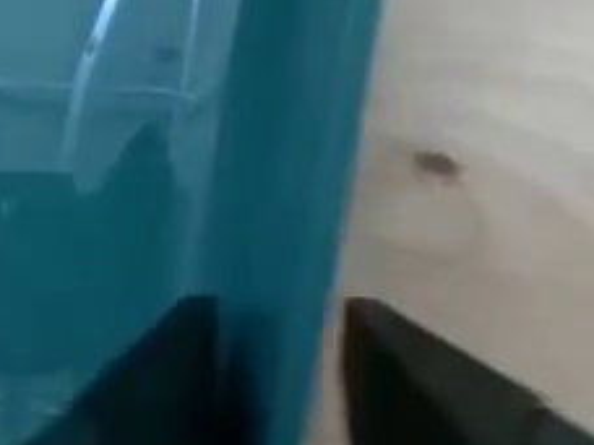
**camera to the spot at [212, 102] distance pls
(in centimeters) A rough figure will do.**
about 12 cm

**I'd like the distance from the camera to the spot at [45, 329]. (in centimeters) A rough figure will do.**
about 12 cm

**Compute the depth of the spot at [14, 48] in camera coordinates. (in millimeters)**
about 117 mm

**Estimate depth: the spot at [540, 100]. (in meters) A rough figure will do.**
about 0.12 m

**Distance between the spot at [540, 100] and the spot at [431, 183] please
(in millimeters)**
about 19 mm

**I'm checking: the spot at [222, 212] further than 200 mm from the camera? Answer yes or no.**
no

